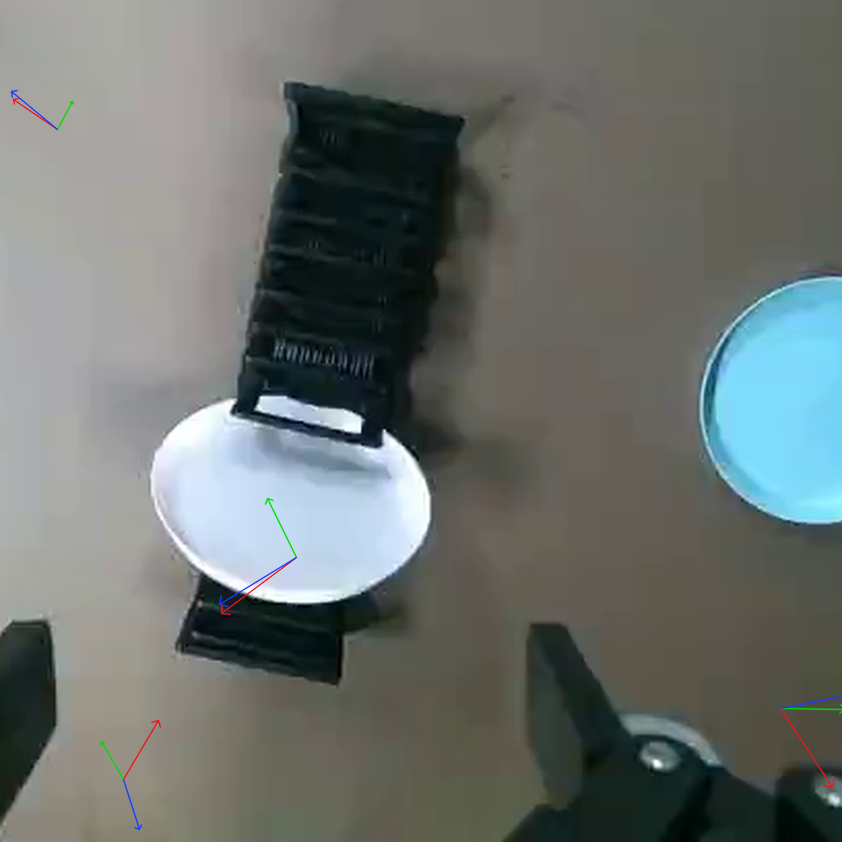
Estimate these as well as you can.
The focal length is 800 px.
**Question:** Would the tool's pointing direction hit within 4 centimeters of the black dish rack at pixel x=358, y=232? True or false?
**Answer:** false

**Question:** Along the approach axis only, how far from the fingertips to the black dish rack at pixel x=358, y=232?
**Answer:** about 42.6 centimeters

